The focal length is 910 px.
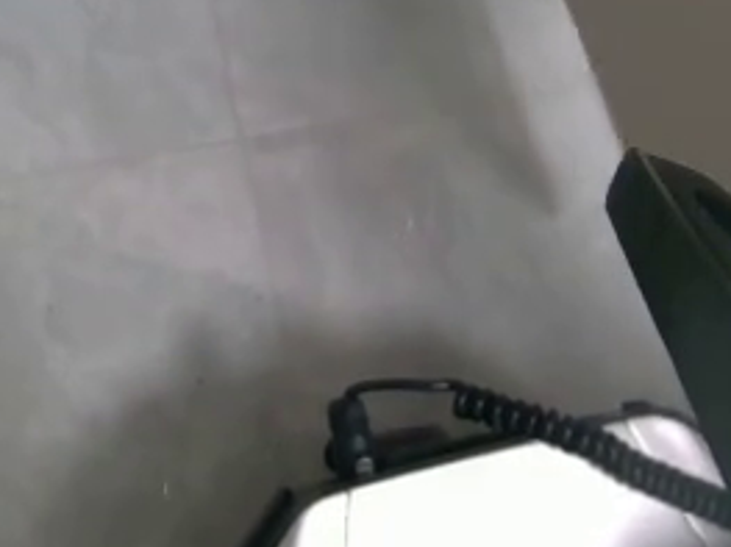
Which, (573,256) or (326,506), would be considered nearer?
(326,506)

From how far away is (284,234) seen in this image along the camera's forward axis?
2.565 ft

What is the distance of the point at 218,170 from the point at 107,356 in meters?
0.187

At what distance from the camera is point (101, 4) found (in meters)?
0.773

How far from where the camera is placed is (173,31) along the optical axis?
2.576ft

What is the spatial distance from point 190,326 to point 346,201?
0.176 metres

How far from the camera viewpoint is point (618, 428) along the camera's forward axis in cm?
56.5

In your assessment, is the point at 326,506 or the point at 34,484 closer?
the point at 326,506

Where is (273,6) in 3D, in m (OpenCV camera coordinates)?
(-0.086, -0.244, 0.810)

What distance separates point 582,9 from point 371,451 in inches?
16.38

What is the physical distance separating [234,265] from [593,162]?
0.341 meters

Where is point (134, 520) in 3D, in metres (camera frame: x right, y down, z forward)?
(-0.189, 0.201, 0.719)

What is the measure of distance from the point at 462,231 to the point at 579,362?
0.151 meters

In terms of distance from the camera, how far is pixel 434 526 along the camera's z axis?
528mm

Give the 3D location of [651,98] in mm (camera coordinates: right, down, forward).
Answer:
(214, -135, 726)

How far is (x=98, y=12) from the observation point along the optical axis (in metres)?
0.771

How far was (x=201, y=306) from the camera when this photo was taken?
75.6cm

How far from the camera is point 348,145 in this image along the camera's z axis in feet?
2.649

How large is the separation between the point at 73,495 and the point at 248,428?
153 mm

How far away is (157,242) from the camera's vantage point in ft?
2.476
